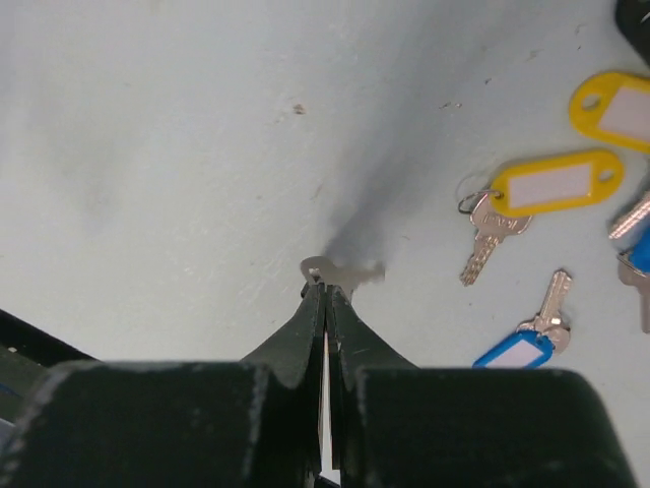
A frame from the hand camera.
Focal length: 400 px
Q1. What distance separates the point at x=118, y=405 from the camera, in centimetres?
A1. 3.2

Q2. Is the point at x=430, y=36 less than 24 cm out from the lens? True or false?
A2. true

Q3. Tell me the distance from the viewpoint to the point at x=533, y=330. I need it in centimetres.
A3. 20.3

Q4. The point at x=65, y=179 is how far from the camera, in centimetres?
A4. 20.0

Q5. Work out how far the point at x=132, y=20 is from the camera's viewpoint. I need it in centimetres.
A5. 15.1

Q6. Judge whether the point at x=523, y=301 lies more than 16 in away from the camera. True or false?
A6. false

